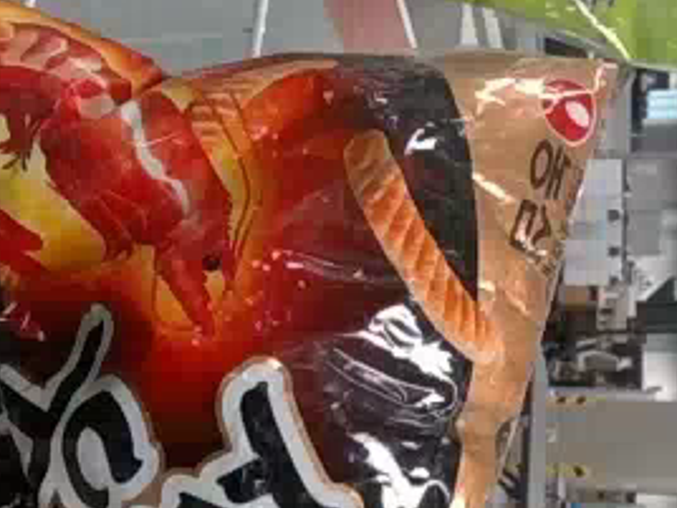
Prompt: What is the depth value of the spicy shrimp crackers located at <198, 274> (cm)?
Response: About 19.0cm

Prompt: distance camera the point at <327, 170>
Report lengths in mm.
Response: About 194mm

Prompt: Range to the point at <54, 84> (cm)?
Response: About 19.4cm

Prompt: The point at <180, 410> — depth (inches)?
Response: About 7.2in

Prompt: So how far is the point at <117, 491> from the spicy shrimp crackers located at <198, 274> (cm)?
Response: About 4.3cm

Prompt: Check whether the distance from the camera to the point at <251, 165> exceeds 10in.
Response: No

